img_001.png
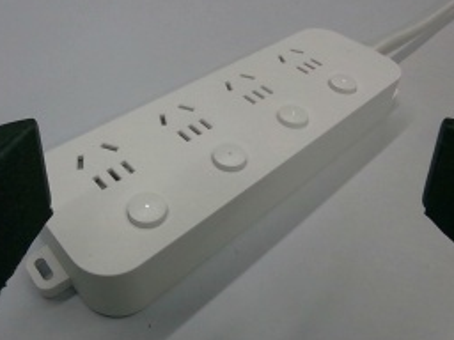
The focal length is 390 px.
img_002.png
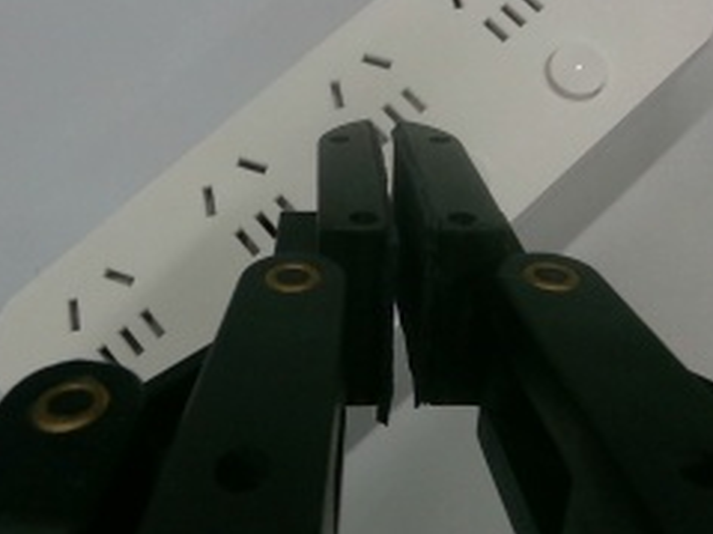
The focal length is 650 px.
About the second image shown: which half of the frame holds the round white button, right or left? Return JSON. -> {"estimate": "right"}
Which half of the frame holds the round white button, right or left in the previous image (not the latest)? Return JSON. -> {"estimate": "left"}
